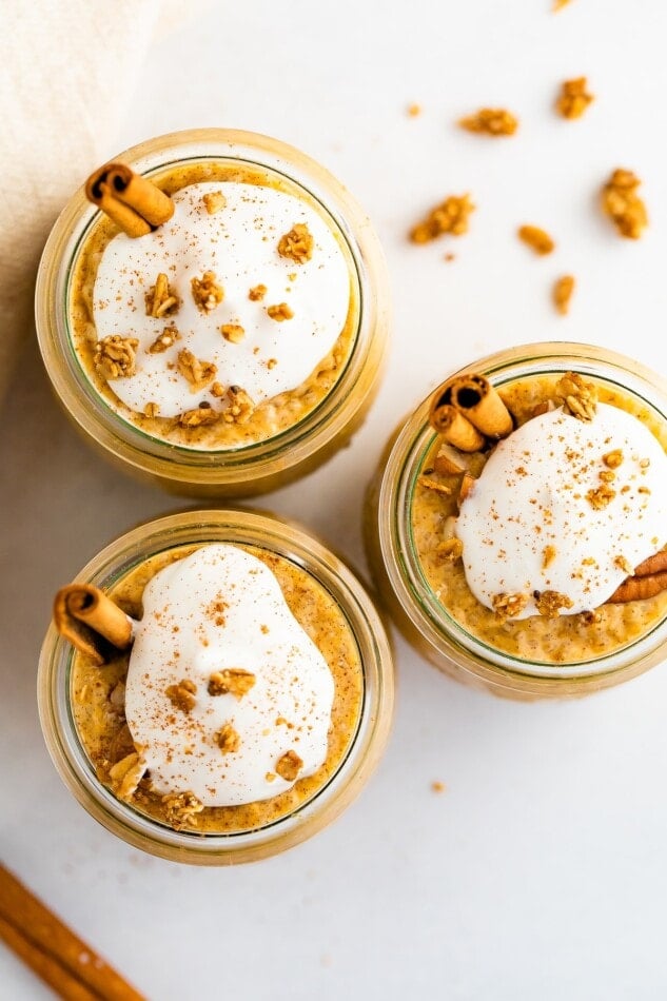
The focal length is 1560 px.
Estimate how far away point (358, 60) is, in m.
0.44
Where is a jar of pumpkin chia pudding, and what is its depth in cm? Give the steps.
Position in the image: (213, 312)
Opposite edges: (169, 135), (260, 492)
Span in pixels = sqrt((260 - 169)^2 + (492 - 135)^2) = 368 px
Physical span ≈ 9.1 cm
Depth = focal length * physical span / span in pixels = 1560 * 9.1 / 368 = 38.6 cm
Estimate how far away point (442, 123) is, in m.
0.45
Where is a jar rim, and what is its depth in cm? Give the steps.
Position in the image: (351, 756)
Opposite edges: (139, 847), (307, 534)
Span in pixels = sqrt((307 - 139)^2 + (847 - 534)^2) = 355 px
Physical span ≈ 9.1 cm
Depth = focal length * physical span / span in pixels = 1560 * 9.1 / 355 = 40.0 cm
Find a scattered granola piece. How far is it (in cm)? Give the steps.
Position in the image: (625, 203)
Opposite edges: (615, 170), (634, 239)
Span in pixels = sqrt((634 - 615)^2 + (239 - 170)^2) = 72 px
Physical span ≈ 2.1 cm
Depth = focal length * physical span / span in pixels = 1560 * 2.1 / 72 = 45.5 cm
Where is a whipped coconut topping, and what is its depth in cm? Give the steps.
Position in the image: (212, 643)
Opposite edges: (203, 546), (243, 801)
Span in pixels = sqrt((243 - 203)^2 + (801 - 546)^2) = 258 px
Physical span ≈ 6.3 cm
Depth = focal length * physical span / span in pixels = 1560 * 6.3 / 258 = 38.1 cm
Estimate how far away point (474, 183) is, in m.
0.45
